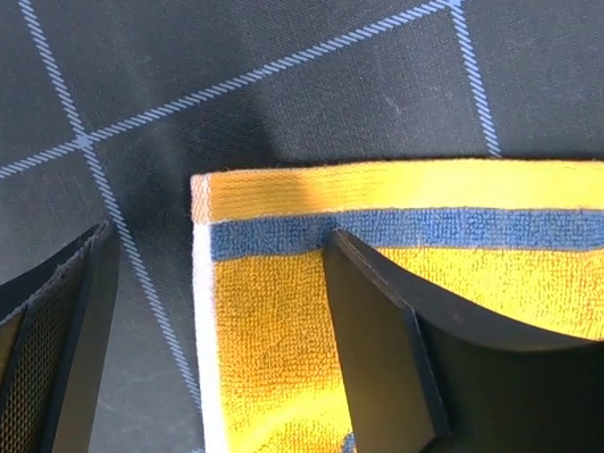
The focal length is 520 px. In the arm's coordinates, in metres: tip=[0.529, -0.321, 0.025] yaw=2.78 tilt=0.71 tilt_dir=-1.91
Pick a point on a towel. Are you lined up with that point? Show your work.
Towel: pixel (545, 241)
Where the gripper would land if lowered vertically: (221, 238)
Offset right in the picture ≈ 0.094 m
Offset up in the picture ≈ -0.001 m
Picture right, in the arm's axes = (cos(yaw), sin(yaw)) = (cos(2.78), sin(2.78)) = (-0.935, 0.354)
Picture up, in the arm's axes = (-sin(yaw), cos(yaw)) = (-0.354, -0.935)
Move = offset right * picture right + offset up * picture up = 0.094 * (-0.935, 0.354) + (-0.001) * (-0.354, -0.935) = (-0.088, 0.034) m
New position = tip + move = (0.529, -0.321) + (-0.088, 0.034) = (0.441, -0.287) m
Length of the move = sqrt((-0.088)^2 + 0.034^2) = 0.094 m
Lined up (within 0.02 m)? 0.094 >= 0.02, so no
